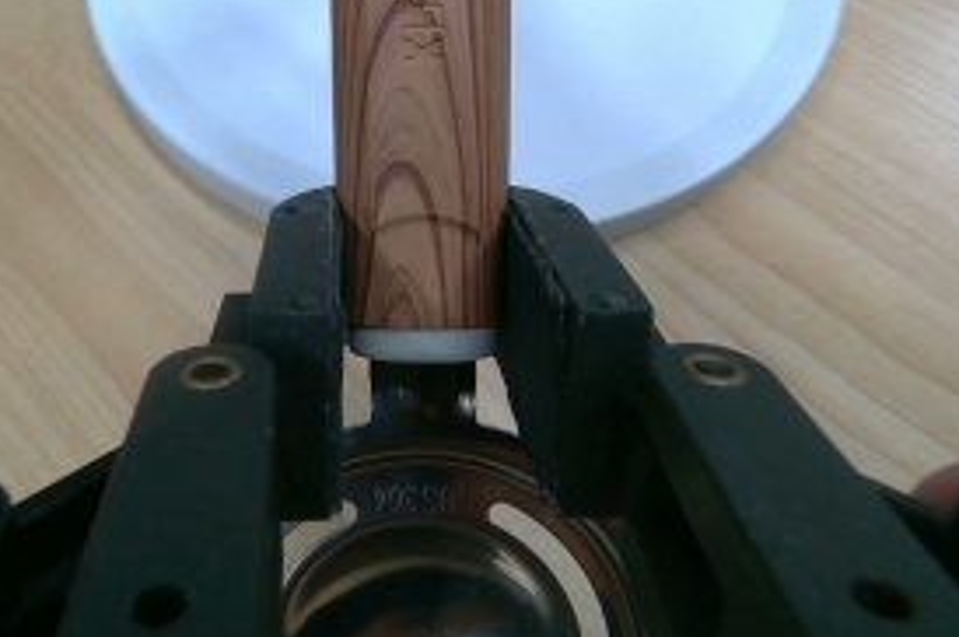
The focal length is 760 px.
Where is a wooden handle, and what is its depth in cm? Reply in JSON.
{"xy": [418, 36], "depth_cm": 9.6}
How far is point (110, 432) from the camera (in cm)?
16.0
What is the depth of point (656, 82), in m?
0.184
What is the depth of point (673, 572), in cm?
6.7
